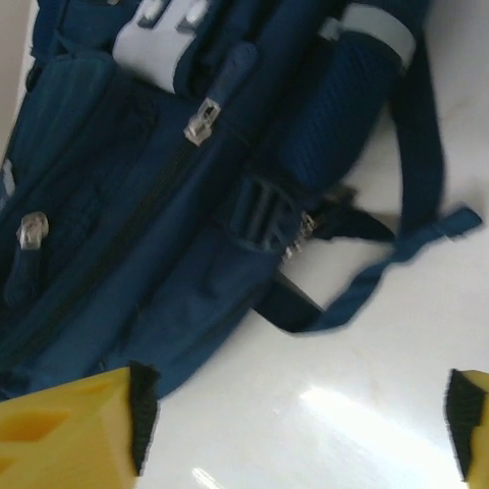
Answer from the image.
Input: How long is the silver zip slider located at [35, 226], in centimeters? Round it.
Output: 2 centimeters
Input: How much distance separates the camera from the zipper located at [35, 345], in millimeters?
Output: 192 millimeters
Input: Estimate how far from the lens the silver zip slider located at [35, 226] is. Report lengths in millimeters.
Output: 193 millimeters
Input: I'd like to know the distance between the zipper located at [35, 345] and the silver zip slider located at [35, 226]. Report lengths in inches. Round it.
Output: 2 inches
